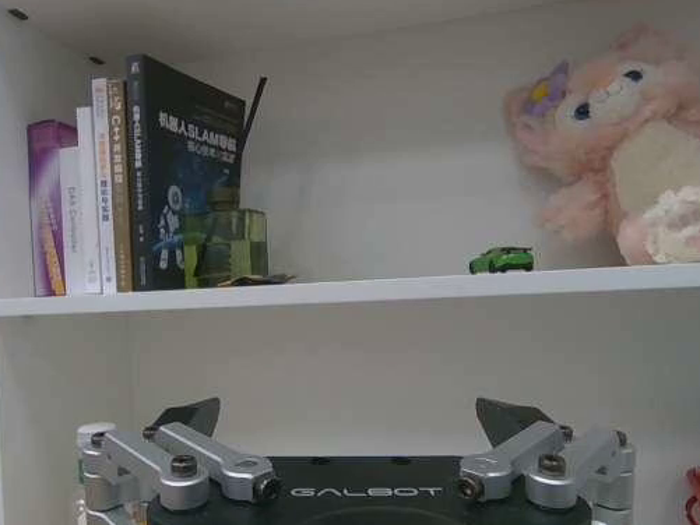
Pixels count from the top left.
Between the tiny green toy car at (503, 260) and point (347, 212), the nearer to the camera turns out to be the tiny green toy car at (503, 260).
Relative to the camera, point (330, 419) sits at a depth of 28.8 inches.
Taking depth into account, point (347, 212) and point (208, 10) are 11.6 inches apart.
Going straight from the tiny green toy car at (503, 260) to point (509, 119) covers 10.0 inches.
From the viewpoint of this photo, point (208, 10) is 25.5 inches away.
Of the two, point (134, 111) and point (365, 162), the one nearest the camera is point (134, 111).
The range from the camera to point (510, 94) is 27.3 inches.
Along the camera's viewing axis, point (509, 119) is 27.1 inches out.
